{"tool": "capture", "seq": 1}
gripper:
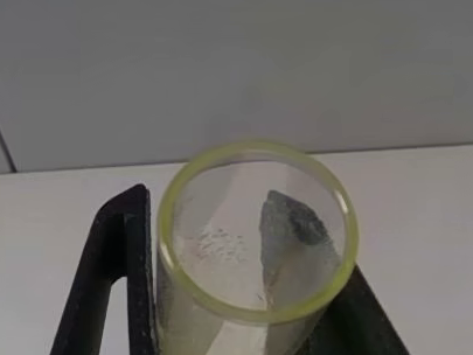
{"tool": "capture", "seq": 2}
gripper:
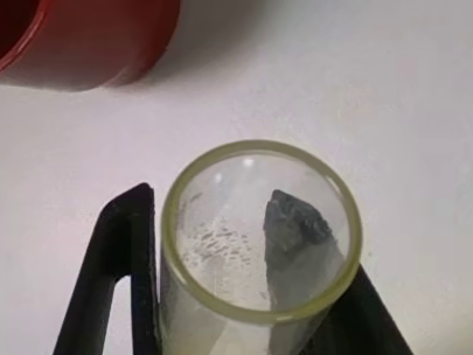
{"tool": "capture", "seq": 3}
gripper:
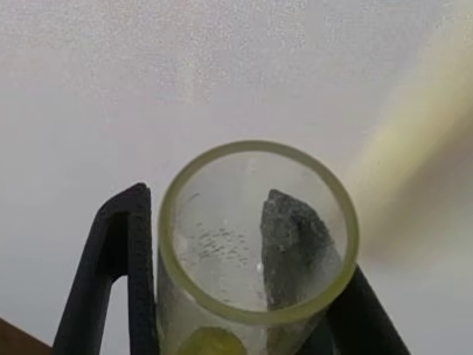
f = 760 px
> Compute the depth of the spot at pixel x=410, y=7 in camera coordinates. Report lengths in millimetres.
164 mm
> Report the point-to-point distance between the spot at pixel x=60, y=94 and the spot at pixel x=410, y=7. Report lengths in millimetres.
117 mm
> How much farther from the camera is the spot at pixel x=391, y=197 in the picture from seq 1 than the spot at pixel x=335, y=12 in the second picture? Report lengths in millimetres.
142 mm
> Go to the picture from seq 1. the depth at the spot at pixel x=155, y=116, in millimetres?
405 mm
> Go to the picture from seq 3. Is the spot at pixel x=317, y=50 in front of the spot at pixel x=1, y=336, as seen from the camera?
Yes
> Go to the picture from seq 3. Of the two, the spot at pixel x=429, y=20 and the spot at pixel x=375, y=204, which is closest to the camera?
The spot at pixel x=429, y=20
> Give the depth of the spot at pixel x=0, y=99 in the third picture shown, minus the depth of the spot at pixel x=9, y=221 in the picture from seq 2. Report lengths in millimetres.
-110 mm
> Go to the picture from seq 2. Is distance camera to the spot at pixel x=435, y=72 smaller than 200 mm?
No
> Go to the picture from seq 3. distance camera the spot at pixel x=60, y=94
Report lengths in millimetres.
237 mm
